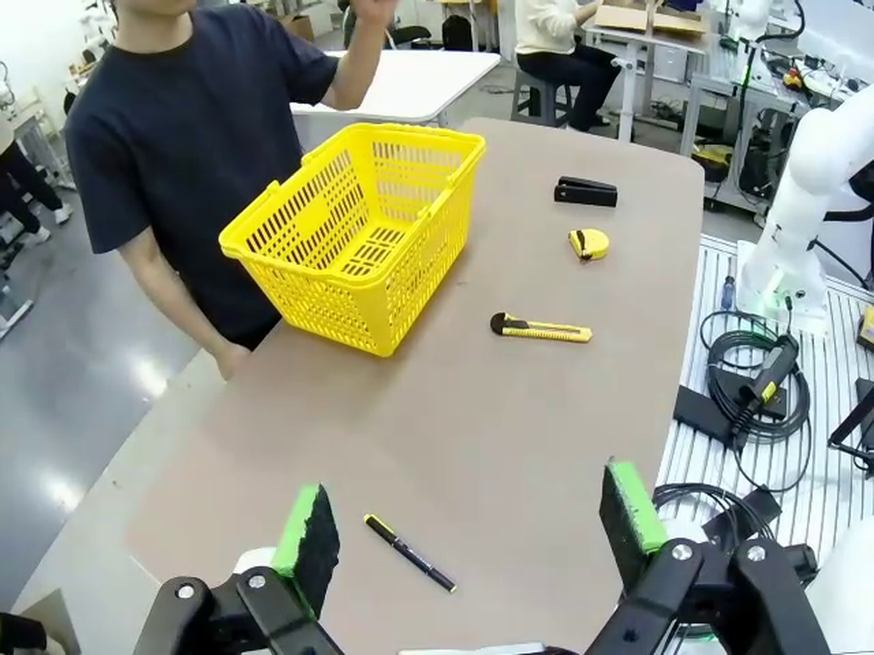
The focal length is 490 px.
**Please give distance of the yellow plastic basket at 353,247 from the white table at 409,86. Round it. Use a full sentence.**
The yellow plastic basket at 353,247 and the white table at 409,86 sit about 0.82m from each other.

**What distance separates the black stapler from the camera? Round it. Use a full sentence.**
The distance from the camera to the black stapler is 0.88m.

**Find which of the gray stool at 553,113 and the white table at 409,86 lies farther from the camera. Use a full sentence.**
Between the gray stool at 553,113 and the white table at 409,86, the object deeper in the scene is the gray stool.

